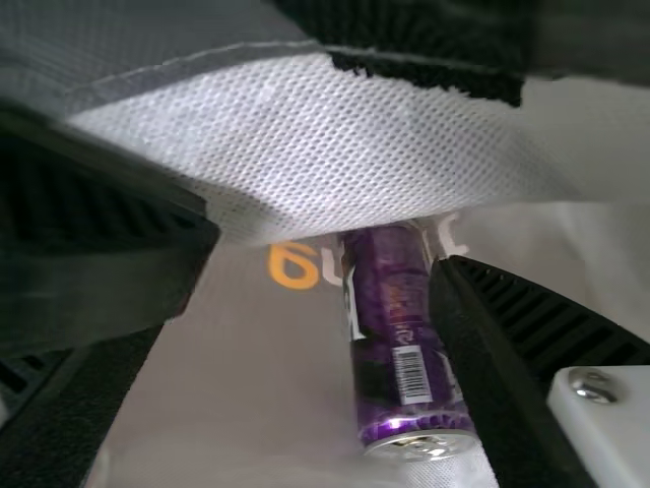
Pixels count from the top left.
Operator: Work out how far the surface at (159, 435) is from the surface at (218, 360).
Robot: roughly 5 cm
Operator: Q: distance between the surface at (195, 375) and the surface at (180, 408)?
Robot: roughly 2 cm
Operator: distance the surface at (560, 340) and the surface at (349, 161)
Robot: roughly 5 cm
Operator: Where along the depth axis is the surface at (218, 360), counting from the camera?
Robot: roughly 23 cm
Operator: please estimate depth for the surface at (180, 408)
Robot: roughly 20 cm
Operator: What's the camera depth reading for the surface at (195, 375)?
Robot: roughly 22 cm
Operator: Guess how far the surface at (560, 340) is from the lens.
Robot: roughly 8 cm
